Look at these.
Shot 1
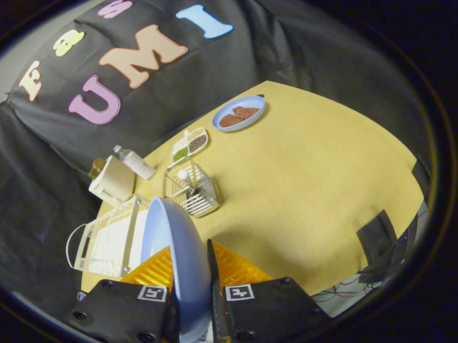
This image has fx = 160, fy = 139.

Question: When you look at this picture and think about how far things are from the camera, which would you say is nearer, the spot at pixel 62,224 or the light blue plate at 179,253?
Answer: the light blue plate at 179,253

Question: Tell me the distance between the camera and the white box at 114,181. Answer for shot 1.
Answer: approximately 51.2cm

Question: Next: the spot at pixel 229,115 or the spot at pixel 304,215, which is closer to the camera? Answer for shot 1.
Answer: the spot at pixel 304,215

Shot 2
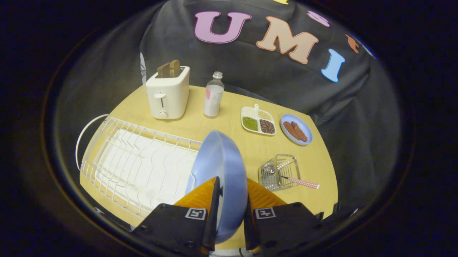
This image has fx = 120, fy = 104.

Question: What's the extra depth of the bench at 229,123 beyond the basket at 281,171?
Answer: approximately 12.6cm

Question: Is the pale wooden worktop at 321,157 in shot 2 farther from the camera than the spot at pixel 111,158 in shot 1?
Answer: no

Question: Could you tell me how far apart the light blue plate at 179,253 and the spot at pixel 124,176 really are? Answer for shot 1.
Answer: approximately 65.6cm

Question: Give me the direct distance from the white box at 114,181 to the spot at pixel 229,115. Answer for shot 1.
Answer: approximately 52.1cm

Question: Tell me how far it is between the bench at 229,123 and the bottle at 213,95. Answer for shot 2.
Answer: approximately 14.2cm

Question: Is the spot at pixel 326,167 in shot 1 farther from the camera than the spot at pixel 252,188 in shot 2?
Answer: yes

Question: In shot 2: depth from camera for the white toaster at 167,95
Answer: approximately 30.3cm

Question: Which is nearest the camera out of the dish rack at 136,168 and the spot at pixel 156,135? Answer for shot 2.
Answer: the dish rack at 136,168

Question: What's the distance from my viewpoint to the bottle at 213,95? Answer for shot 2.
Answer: approximately 36.8cm

